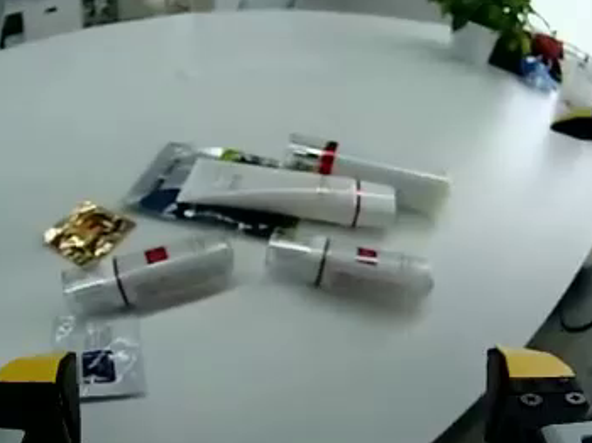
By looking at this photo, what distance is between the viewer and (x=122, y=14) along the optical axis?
3.586 metres

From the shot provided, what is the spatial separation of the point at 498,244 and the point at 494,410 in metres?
0.290

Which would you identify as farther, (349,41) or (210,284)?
(349,41)

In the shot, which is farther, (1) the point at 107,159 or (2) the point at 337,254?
(1) the point at 107,159

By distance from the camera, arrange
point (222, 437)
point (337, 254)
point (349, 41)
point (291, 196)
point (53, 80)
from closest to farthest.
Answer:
point (222, 437)
point (337, 254)
point (291, 196)
point (53, 80)
point (349, 41)

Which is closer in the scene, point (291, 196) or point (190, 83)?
point (291, 196)

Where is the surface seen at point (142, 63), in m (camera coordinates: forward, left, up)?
(0.579, 0.285, 0.296)

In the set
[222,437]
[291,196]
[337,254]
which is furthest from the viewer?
[291,196]

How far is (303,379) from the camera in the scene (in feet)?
0.681

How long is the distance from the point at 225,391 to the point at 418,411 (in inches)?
4.78

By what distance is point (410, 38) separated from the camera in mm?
1042

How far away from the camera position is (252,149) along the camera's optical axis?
0.388 m

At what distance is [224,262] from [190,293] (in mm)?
33

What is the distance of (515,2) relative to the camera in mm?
761

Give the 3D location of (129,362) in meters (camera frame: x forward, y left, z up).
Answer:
(0.195, 0.103, -0.091)

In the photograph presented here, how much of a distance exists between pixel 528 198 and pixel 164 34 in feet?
2.737

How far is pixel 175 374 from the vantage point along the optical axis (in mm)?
197

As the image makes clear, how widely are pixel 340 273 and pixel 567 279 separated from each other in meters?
0.262

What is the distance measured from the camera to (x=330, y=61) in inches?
26.69

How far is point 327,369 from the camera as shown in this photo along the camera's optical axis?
21.4 centimetres

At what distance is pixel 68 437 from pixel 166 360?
145 millimetres

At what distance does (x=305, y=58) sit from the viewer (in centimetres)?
67.4

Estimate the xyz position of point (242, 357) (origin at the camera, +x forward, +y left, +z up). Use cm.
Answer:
(21.3, 3.3, -8.6)
